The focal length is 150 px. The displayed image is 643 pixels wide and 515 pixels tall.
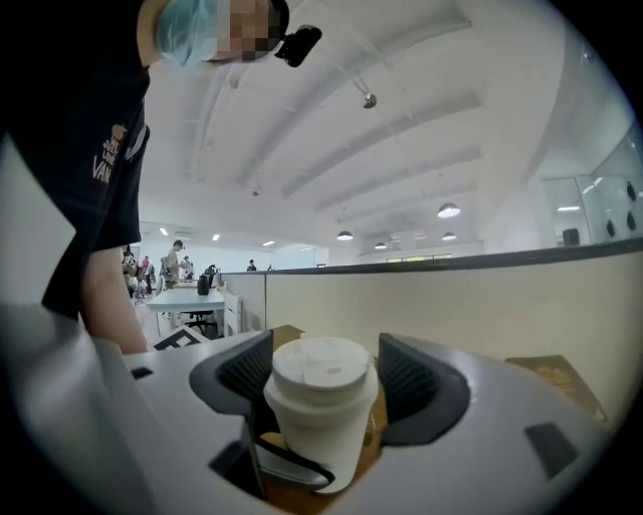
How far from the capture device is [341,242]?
20.928 ft

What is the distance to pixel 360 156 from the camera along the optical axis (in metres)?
2.988

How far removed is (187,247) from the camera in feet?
13.496

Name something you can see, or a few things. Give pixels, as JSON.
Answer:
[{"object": "lid", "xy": [325, 370]}]

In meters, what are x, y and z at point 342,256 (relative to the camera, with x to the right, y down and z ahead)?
(0.785, -0.045, 6.385)

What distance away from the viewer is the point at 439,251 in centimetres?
480.4

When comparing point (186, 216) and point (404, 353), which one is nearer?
point (404, 353)

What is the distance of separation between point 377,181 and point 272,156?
2.670 metres

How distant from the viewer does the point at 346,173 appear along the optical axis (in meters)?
3.548

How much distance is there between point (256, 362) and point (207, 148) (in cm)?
395.7

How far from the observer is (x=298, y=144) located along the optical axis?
268.9cm

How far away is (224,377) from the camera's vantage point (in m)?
0.046

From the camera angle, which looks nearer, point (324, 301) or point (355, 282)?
point (355, 282)

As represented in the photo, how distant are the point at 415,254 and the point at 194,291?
257.25 inches

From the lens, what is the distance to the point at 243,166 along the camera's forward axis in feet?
10.042

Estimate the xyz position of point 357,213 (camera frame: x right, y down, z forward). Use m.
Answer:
(1.176, -1.555, 5.130)

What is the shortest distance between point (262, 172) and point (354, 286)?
4039mm

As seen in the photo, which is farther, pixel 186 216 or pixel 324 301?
pixel 186 216
